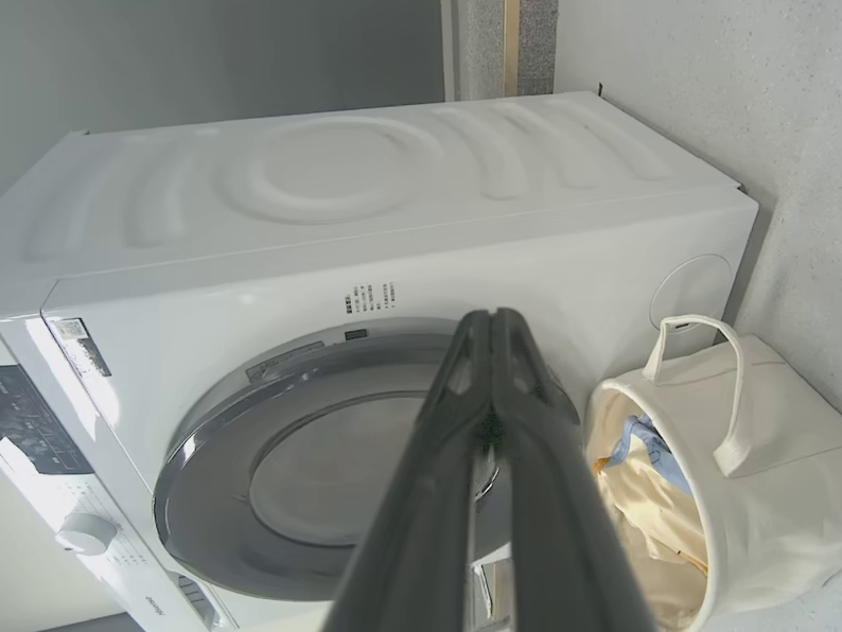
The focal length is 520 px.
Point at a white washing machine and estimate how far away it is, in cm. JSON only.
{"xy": [173, 331], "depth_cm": 45.9}
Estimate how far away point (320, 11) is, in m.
1.102
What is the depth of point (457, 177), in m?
0.578
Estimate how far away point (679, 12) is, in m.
0.691
